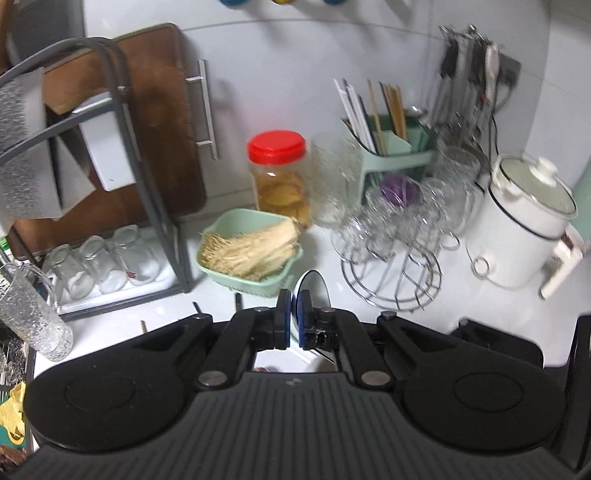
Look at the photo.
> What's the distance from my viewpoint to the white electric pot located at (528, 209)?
307 millimetres
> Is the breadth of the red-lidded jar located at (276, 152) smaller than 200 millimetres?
Yes
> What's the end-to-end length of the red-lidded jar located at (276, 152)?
145 millimetres
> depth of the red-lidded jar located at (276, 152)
411 millimetres
